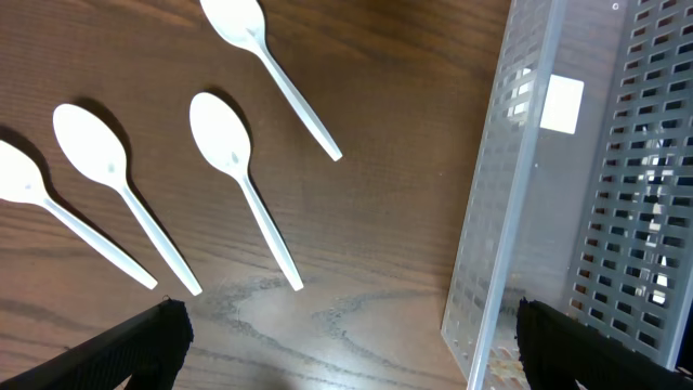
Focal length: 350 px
Along the approach direction, how far must the gripper still advance to reach the white spoon @ (234, 27) in centimetres? 21.9 cm
Can you confirm the white spoon @ (234, 27) lies to the right of the end effector? nope
Using the camera on my hand, how far up or down is the white spoon @ (234, 27) from where I point in centimetres? 7.0 cm up
